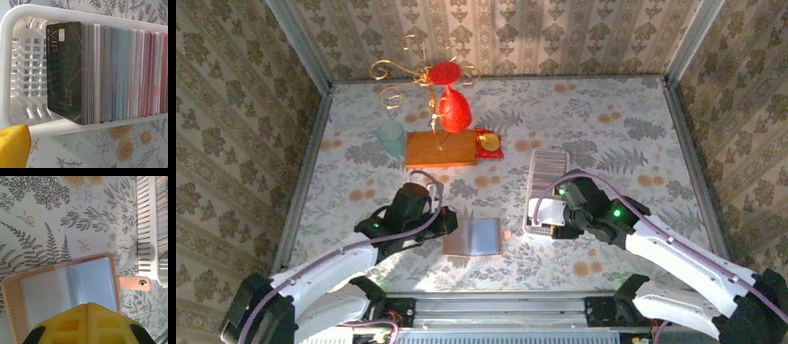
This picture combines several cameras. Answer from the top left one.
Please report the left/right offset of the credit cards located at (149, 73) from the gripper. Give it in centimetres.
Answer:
Right 5.0 cm
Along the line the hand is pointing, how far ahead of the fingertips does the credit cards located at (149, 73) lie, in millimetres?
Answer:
91 mm
